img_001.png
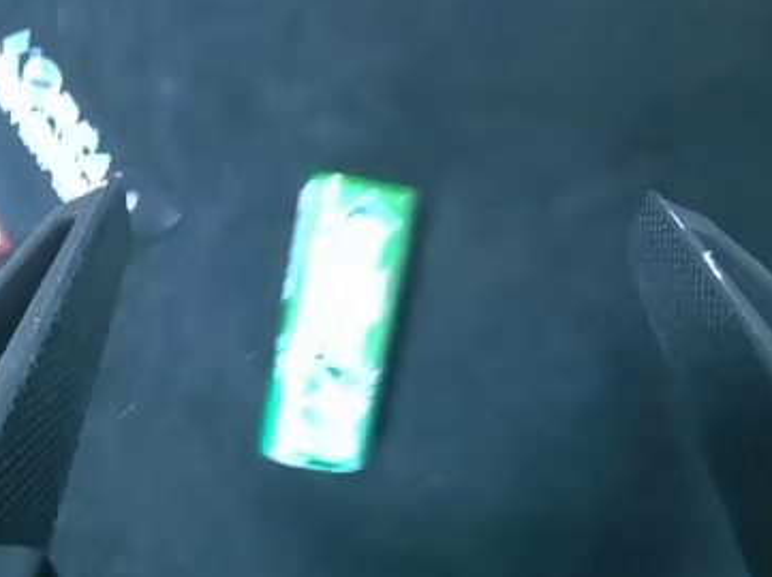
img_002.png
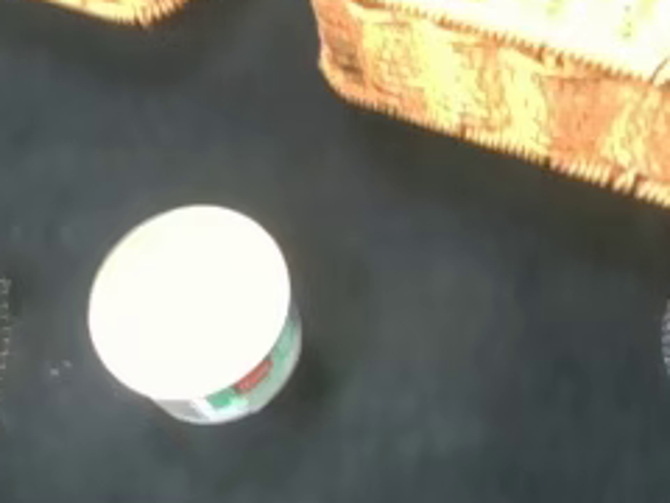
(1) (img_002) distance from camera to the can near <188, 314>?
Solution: 29.3cm from the camera.
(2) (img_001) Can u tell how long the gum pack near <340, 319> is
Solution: 8.5cm.
